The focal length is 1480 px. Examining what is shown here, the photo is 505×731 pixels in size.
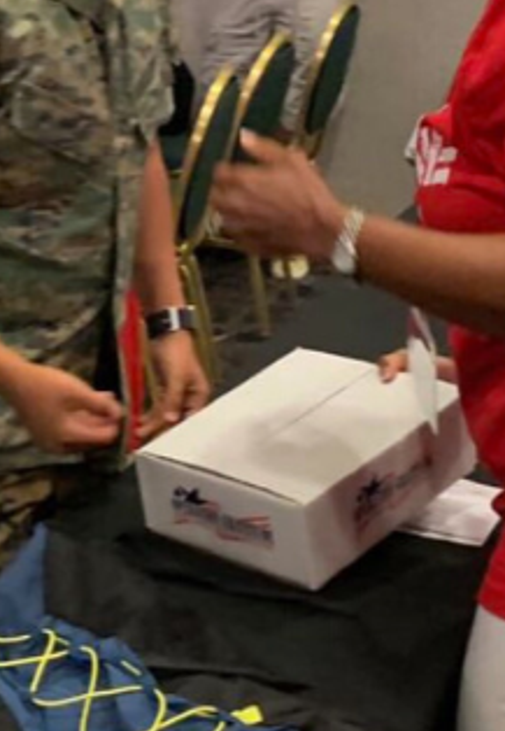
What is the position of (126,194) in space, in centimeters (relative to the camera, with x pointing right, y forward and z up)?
(-12, 141, 16)

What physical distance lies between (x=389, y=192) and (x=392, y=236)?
3.02 metres

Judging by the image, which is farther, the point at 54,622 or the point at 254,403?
the point at 254,403

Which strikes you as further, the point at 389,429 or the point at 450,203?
the point at 389,429

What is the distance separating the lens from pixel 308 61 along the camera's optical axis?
12.9 ft

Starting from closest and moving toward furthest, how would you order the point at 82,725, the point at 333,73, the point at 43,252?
the point at 82,725 < the point at 43,252 < the point at 333,73

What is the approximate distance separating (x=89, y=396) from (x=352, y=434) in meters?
0.27

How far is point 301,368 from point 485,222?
19.6 inches

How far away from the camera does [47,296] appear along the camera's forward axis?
138 centimetres

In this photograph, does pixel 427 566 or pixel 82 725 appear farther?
pixel 427 566

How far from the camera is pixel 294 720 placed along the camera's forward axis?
44.9 inches

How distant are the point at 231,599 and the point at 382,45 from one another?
111 inches

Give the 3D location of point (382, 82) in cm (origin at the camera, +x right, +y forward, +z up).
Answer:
(35, 395, 77)

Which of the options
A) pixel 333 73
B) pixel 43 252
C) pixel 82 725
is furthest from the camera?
pixel 333 73

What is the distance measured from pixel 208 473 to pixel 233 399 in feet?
0.59

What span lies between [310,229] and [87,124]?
0.29 metres

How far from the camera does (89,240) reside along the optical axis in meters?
1.39

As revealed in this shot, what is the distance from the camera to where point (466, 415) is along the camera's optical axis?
1276 millimetres

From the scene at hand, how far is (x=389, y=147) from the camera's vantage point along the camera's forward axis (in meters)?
4.07

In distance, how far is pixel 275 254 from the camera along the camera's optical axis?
1.21 m

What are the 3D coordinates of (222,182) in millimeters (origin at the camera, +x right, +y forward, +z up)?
(-24, 1182, 147)

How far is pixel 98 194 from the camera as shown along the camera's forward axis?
1379 millimetres

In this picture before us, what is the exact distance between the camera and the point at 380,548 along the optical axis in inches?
57.1
